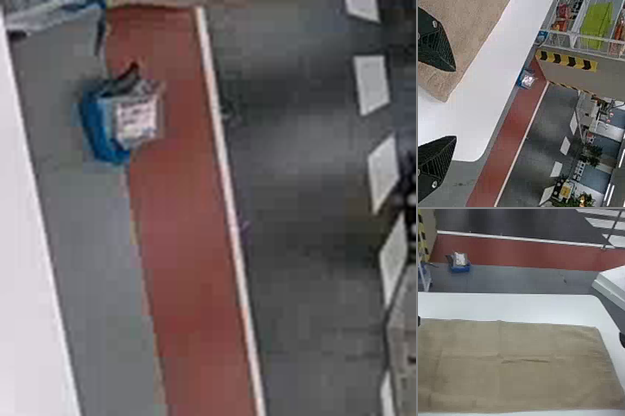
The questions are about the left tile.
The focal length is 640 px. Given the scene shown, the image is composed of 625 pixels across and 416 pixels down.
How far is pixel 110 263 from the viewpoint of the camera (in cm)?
198.7

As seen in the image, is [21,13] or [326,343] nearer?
[21,13]

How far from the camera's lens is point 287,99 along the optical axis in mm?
4050

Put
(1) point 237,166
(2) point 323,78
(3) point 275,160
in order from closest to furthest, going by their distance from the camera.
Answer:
1. (1) point 237,166
2. (3) point 275,160
3. (2) point 323,78

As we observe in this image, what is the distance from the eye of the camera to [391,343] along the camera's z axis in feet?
21.08

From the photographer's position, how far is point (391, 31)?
28.147 feet

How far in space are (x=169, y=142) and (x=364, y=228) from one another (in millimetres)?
3713

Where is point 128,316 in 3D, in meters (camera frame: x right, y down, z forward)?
(-0.259, 0.350, 2.053)

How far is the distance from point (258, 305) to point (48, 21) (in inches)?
79.22

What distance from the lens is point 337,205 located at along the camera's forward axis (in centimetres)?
503.8

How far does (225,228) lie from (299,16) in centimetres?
217.7

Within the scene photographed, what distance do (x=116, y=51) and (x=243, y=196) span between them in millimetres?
1248

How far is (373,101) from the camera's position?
694.0 cm

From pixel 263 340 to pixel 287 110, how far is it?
146.2cm

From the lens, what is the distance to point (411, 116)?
9.44 meters

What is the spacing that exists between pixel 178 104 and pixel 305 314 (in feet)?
6.05

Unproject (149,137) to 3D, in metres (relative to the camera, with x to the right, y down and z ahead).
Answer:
(-0.190, -0.223, 2.016)

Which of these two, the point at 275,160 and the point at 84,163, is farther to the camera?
the point at 275,160

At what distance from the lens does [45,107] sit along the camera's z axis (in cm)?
171.7

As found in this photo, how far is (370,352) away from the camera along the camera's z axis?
5.61m

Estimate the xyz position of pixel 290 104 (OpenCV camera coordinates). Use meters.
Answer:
(0.482, -0.639, 4.129)

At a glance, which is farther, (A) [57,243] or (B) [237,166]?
(B) [237,166]

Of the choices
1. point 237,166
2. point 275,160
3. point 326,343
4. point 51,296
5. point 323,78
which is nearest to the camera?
point 51,296
